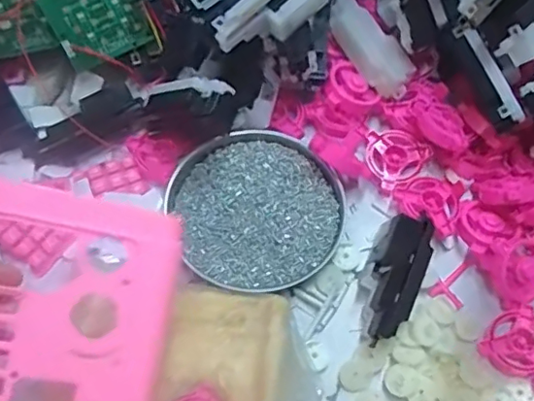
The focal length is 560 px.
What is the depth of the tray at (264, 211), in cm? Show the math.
Opposite edges: (162, 207), (345, 207)
True size: about 14.4 cm
Size in pixels = 345 - 162 = 183 px
Distance = focal length * true size / size in pixels = 560 * 14.4 / 183 = 44.1 cm
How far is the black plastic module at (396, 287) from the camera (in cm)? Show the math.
Opposite edges: (413, 217), (372, 344)
True size: about 9.9 cm
Size in pixels = sqrt((413 - 372)^2 + (344 - 217)^2) = 133 px
Distance = focal length * true size / size in pixels = 560 * 9.9 / 133 = 41.7 cm
